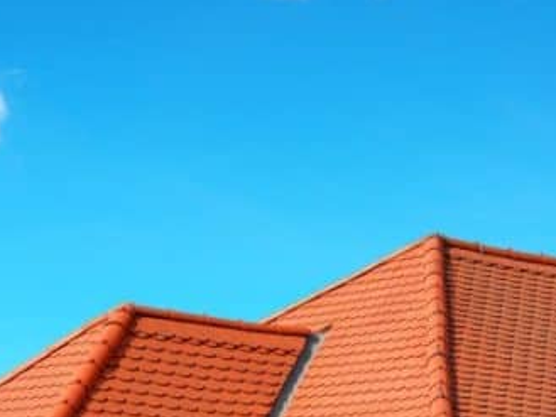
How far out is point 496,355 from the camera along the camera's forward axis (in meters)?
23.4

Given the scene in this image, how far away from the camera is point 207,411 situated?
77.4ft

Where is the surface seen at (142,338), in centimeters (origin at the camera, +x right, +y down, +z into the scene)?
(-164, 159, 2432)

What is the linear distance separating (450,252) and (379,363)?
225 cm

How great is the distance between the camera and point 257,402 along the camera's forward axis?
2403 cm

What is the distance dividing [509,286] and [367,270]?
2.06 m

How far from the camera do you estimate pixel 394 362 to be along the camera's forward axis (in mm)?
23418

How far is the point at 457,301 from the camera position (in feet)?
79.4

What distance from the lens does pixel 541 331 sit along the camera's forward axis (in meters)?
24.2

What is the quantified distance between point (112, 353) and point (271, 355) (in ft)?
6.87

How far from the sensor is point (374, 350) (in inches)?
946

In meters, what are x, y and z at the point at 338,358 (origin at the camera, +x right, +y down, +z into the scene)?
(0.75, 1.86, 24.44)

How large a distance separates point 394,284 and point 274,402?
7.51 feet

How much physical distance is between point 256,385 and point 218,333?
93 cm

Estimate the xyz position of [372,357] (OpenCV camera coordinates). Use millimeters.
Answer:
(1148, 1803, 23907)

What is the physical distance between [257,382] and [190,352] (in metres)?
0.92

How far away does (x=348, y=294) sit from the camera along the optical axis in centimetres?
2580

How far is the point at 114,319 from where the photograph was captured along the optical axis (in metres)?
24.3
